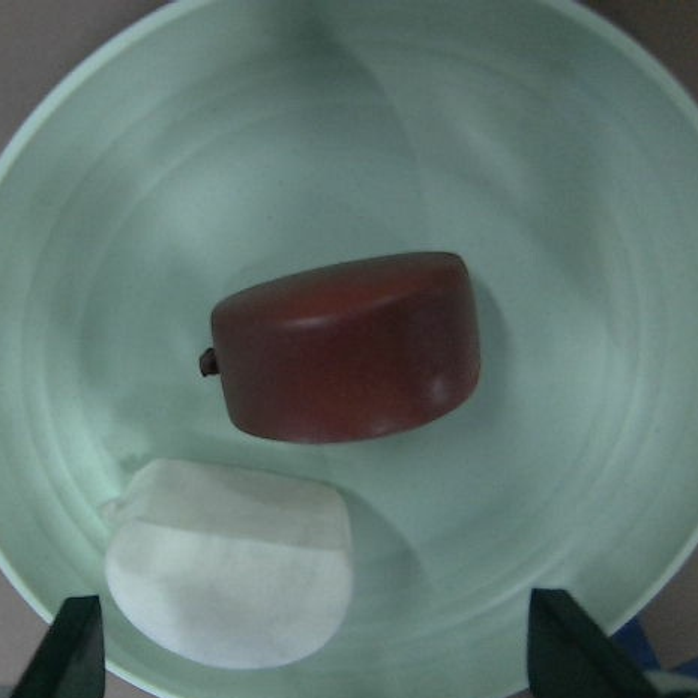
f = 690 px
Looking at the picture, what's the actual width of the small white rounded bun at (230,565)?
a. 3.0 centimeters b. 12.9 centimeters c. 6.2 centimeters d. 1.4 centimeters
c
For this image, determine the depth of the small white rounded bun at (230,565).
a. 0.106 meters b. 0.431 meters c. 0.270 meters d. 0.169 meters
d
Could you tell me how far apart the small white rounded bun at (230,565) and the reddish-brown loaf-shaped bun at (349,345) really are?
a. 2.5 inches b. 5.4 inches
a
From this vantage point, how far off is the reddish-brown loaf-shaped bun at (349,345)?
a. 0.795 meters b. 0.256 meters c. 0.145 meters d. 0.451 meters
c
